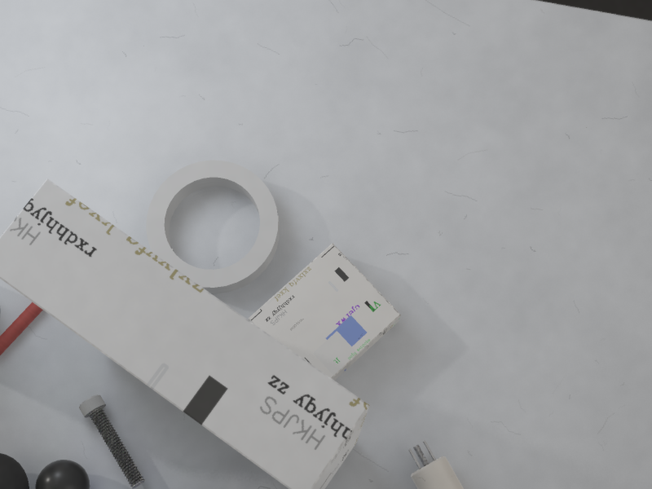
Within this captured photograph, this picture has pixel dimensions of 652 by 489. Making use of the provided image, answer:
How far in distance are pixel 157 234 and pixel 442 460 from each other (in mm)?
281

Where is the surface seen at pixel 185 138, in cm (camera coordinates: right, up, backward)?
(-11.7, 8.8, -87.2)

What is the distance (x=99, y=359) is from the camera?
2.713 ft

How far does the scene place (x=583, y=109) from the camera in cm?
87.5

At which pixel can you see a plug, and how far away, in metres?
[433, 472], 0.772 metres

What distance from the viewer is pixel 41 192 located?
54.3cm

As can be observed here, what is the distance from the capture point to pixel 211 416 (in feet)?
1.69

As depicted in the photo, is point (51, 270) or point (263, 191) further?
point (263, 191)

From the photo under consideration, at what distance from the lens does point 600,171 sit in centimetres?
86.2

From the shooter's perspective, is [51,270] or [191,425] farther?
[191,425]

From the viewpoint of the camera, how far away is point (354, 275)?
0.81m

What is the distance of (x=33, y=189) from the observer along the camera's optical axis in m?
0.86

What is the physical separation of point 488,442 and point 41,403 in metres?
0.35

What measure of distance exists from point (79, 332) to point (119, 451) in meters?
0.29

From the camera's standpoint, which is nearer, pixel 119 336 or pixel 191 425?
pixel 119 336

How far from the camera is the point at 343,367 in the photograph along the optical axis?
2.604 ft

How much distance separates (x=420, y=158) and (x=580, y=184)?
0.435ft

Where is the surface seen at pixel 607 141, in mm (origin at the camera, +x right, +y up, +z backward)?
(234, 86, -868)
